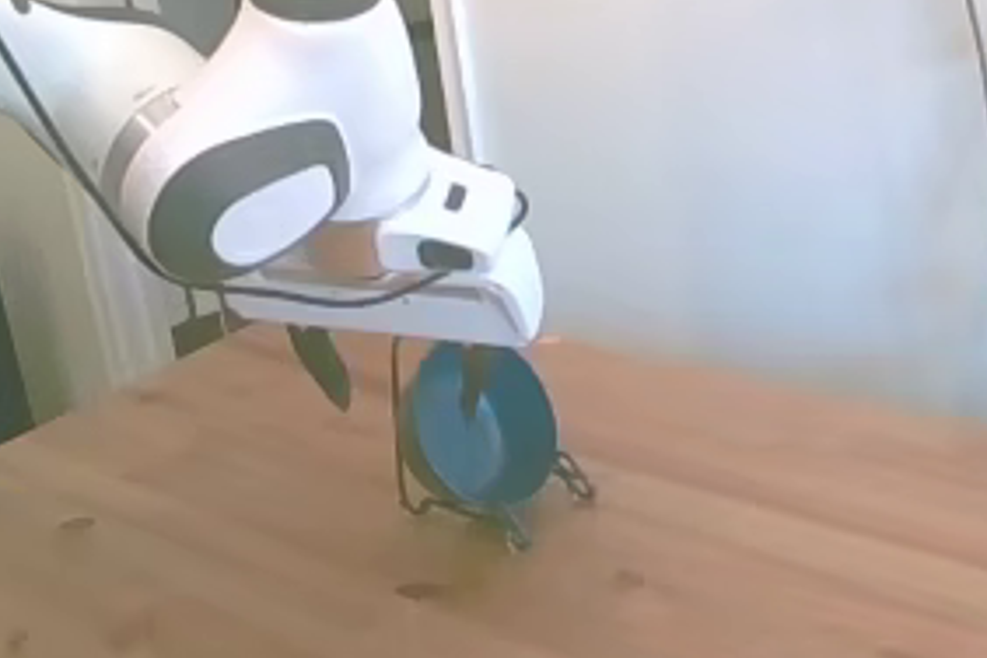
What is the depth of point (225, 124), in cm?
67.2
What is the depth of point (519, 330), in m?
0.824
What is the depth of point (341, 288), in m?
0.833
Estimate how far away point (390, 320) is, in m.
0.843
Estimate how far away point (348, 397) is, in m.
0.928
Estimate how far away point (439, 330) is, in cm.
84.0
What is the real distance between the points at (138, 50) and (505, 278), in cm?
23.9
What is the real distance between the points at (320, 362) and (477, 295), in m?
0.142
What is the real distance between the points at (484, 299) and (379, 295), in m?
0.066
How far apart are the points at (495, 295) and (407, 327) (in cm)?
7.0
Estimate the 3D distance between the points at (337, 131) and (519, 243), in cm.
15.6
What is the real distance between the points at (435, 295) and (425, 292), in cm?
0.7
